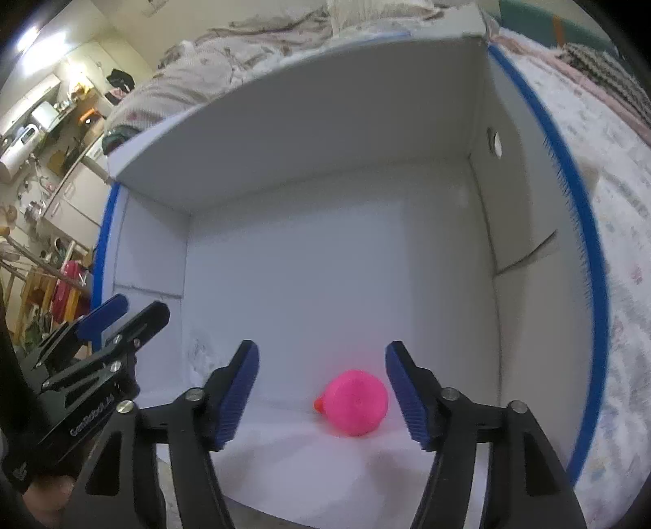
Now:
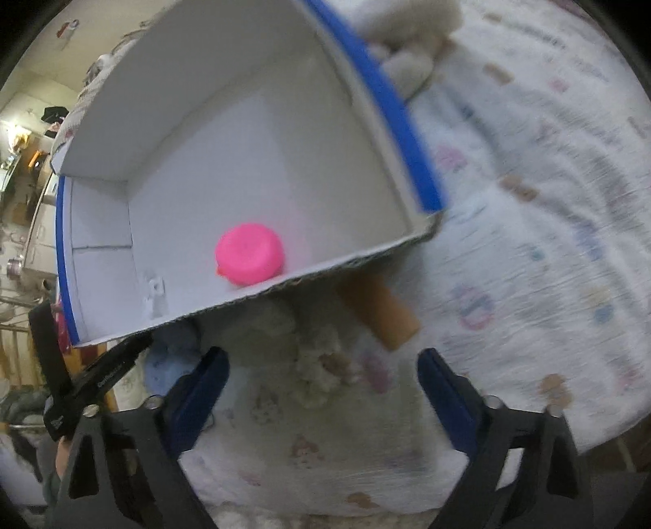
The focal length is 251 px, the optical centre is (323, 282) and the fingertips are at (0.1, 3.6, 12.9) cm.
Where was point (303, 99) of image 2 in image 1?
[446, 237]
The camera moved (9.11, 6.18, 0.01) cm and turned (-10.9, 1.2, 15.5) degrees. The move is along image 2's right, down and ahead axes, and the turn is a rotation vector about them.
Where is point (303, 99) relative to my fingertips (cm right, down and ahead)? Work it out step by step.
Same point in image 1: (446, 237)
Lens distortion: too large to triangulate
Depth by eye ~ 16.6 cm
Right of the camera ~ -1.7 cm
Down from the camera ~ -15.0 cm
Offset = (right, down, depth) - fingertips = (-1.7, -15.0, 16.6) - (0.1, 3.6, 12.9) = (-1.8, -18.6, 3.7) cm
Would the fingertips close on that exact spot? no
